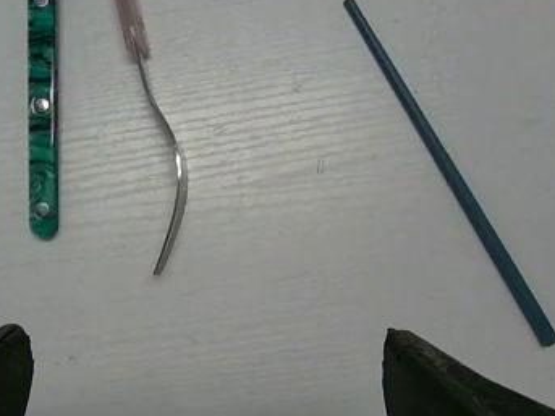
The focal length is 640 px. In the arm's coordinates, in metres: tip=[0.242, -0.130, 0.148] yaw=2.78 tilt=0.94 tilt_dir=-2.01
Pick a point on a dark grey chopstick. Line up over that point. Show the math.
Dark grey chopstick: at (450, 175)
Where the gripper would land: (188, 323)
Gap right in the image ≈ 0.121 m
Gap up in the image ≈ 0.067 m
Image right, in the arm's axes = (cos(yaw), sin(yaw)) = (cos(2.78), sin(2.78)) = (-0.935, 0.354)
Image up, in the arm's axes = (-sin(yaw), cos(yaw)) = (-0.354, -0.935)
Move = gap right * image right + gap up * image up = 0.121 * (-0.935, 0.354) + 0.067 * (-0.354, -0.935) = (-0.137, -0.020) m
Goal = tip + move = (0.242, -0.130) + (-0.137, -0.020) = (0.105, -0.150) m
Length of the move = sqrt((-0.137)^2 + (-0.020)^2) = 0.138 m
Lined up to begin with (within 0.02 m)? 0.138 >= 0.02, so no
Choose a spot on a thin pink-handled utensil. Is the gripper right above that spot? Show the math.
Thin pink-handled utensil: at (146, 86)
Where the gripper would land: (188, 323)
Gap right in the image ≈ -0.020 m
Gap up in the image ≈ 0.107 m
Image right, in the arm's axes = (cos(yaw), sin(yaw)) = (cos(2.78), sin(2.78)) = (-0.935, 0.354)
Image up, in the arm's axes = (-sin(yaw), cos(yaw)) = (-0.354, -0.935)
Move = gap right * image right + gap up * image up = -0.020 * (-0.935, 0.354) + 0.107 * (-0.354, -0.935) = (-0.019, -0.107) m
Goal = tip + move = (0.242, -0.130) + (-0.019, -0.107) = (0.223, -0.237) m
Length of the move = sqrt((-0.019)^2 + (-0.107)^2) = 0.109 m
Lined up (within 0.02 m)? 0.109 >= 0.02, so no
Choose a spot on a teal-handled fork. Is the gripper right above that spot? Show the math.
Teal-handled fork: at (44, 102)
Where the gripper would land: (188, 323)
Gap right in the image ≈ -0.063 m
Gap up in the image ≈ 0.097 m
Image right, in the arm's axes = (cos(yaw), sin(yaw)) = (cos(2.78), sin(2.78)) = (-0.935, 0.354)
Image up, in the arm's axes = (-sin(yaw), cos(yaw)) = (-0.354, -0.935)
Move = gap right * image right + gap up * image up = -0.063 * (-0.935, 0.354) + 0.097 * (-0.354, -0.935) = (0.025, -0.113) m
Goal = tip + move = (0.242, -0.130) + (0.025, -0.113) = (0.267, -0.243) m
Length of the move = sqrt(0.025^2 + (-0.113)^2) = 0.116 m
Lined up (within 0.02 m)? 0.116 >= 0.02, so no
